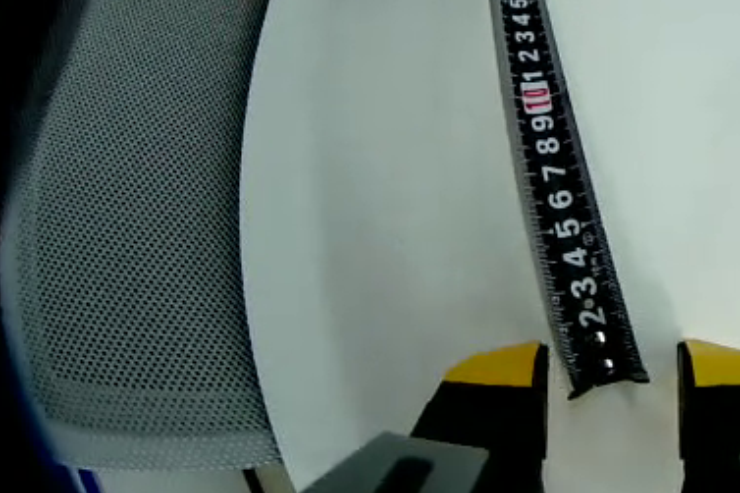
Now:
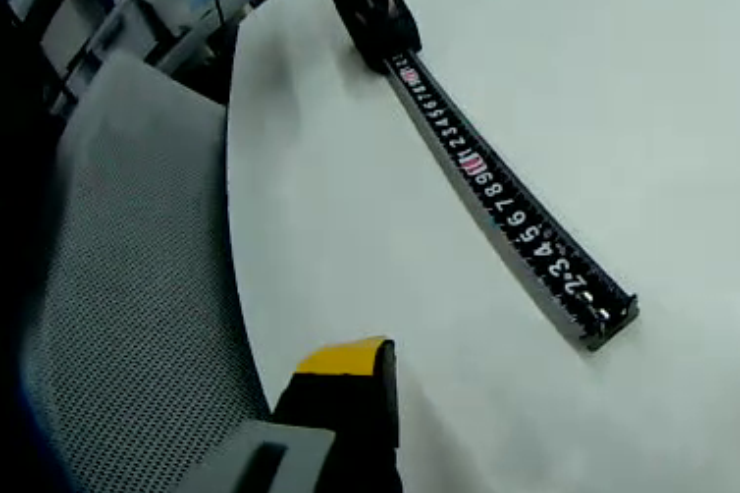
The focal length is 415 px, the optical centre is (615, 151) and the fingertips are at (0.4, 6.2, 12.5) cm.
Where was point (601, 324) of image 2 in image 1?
[599, 376]
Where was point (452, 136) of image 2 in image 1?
[526, 45]
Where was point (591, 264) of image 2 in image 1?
[619, 305]
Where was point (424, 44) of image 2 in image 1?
out of view
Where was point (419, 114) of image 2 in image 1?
out of view
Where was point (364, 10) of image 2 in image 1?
out of view
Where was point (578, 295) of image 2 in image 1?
[589, 333]
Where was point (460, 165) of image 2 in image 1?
[519, 93]
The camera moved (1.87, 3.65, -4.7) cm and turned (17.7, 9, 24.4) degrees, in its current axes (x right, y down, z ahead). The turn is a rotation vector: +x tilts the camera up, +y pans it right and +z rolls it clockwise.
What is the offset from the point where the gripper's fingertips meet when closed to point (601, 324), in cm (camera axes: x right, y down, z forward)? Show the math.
In image 1: (599, 376)
Lens distortion: large, but it mostly cancels out here
Corrected for the turn = (599, 376) rotated by (-17.7, -9, -24.4) degrees = (674, 576)
Shift in y = 576 - 324 = 252 px
Pixels from centre = 576 - 151 = 425 px
Depth = (focal length × move down - pixels from centre × move ahead) / shift = (415 × 3.65 - 425 × (-4.7)) / 252 = (1514.75 - (-1997.5)) / 252 = 3512.25 / 252 = 13.9 cm
Right of the camera ≈ -0.5 cm
Down from the camera ≈ 6.2 cm
From the fingertips = (right, down, depth) - fingertips = (-0.5, 6.2, 13.9) - (0.4, 6.2, 12.5) = (-0.9, 0.0, 1.4) cm
Between the fingers? maybe
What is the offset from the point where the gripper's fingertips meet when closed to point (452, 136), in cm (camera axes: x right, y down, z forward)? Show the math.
In image 1: (526, 45)
Lens distortion: small
Corrected for the turn = (526, 45) rotated by (-17.7, -9, -24.4) degrees = (448, 232)
Shift in y = 232 - 136 = 96 px
Pixels from centre = 232 - 151 = 81 px
Depth = (focal length × move down - pixels from centre × move ahead) / shift = (415 × 3.65 - 81 × (-4.7)) / 96 = (1514.75 - (-380.7)) / 96 = 1895.45 / 96 = 19.7 cm
Right of the camera ≈ -8.2 cm
Down from the camera ≈ -0.7 cm
From the fingertips = (right, down, depth) - fingertips = (-8.2, -0.7, 19.7) - (0.4, 6.2, 12.5) = (-8.6, -6.9, 7.2) cm
Between the fingers? no
